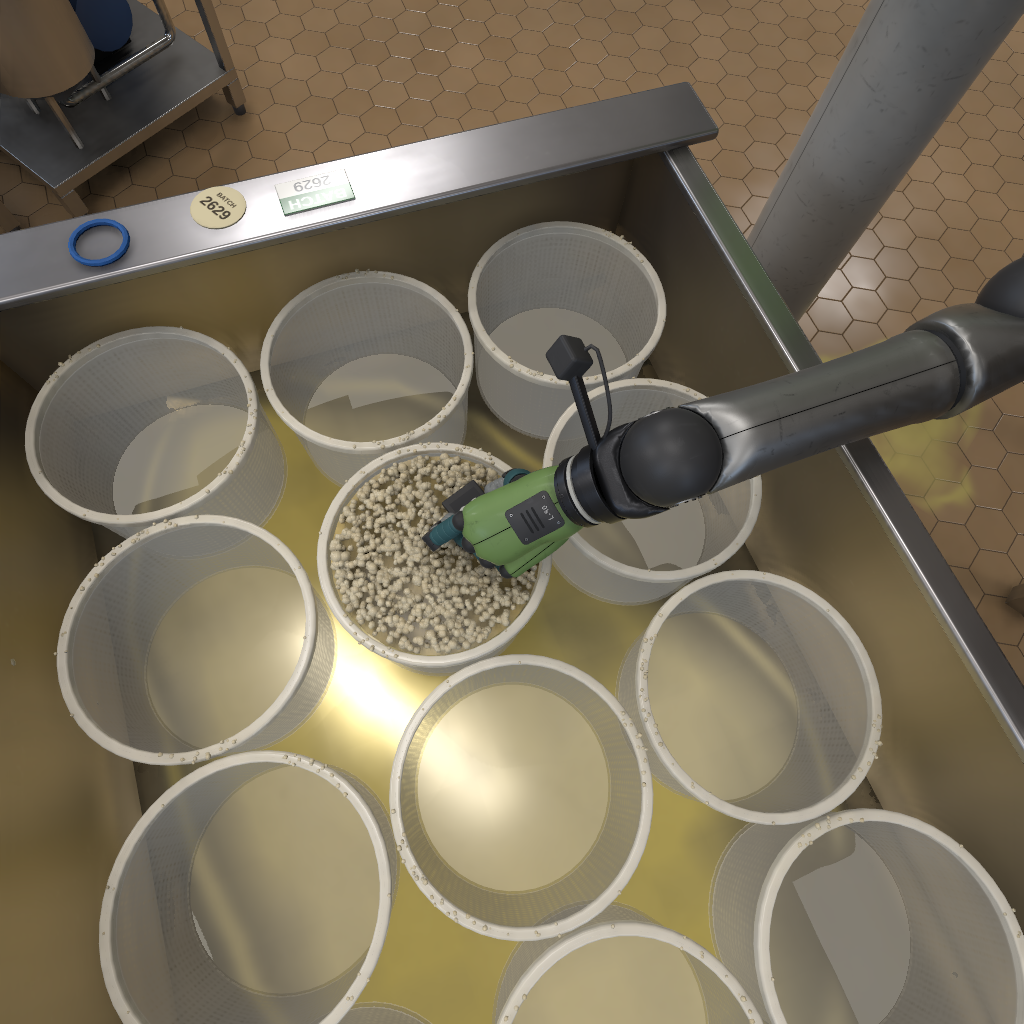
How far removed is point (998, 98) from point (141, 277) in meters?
2.62

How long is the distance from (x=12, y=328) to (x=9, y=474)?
153 mm

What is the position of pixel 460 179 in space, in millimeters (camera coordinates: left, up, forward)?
(51, 331, 658)

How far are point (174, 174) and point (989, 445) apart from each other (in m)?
2.24

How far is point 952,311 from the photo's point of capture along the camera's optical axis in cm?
50.7

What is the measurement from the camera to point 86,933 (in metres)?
0.53

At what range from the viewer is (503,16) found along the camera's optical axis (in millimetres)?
2098

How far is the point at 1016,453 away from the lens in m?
1.62

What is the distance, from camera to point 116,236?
61.2cm

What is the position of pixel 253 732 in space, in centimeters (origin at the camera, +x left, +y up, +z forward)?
(22.2, -18.9, 56.7)

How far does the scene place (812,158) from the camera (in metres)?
0.88

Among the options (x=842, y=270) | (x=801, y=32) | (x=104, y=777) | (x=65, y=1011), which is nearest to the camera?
(x=65, y=1011)

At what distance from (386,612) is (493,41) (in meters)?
2.12

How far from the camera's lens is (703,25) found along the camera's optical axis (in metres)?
2.13

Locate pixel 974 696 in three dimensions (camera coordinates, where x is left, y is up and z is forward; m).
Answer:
(-0.375, -0.150, 0.535)

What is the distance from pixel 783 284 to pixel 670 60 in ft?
4.78

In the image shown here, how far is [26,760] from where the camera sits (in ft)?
1.73

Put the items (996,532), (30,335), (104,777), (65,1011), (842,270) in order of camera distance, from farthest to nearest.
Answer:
1. (842,270)
2. (996,532)
3. (30,335)
4. (104,777)
5. (65,1011)

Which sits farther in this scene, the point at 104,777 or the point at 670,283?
the point at 670,283

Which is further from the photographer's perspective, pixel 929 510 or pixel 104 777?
pixel 929 510

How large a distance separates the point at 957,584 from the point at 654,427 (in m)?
0.31

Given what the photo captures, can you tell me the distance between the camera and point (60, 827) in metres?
0.54

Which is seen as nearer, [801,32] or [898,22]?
[898,22]
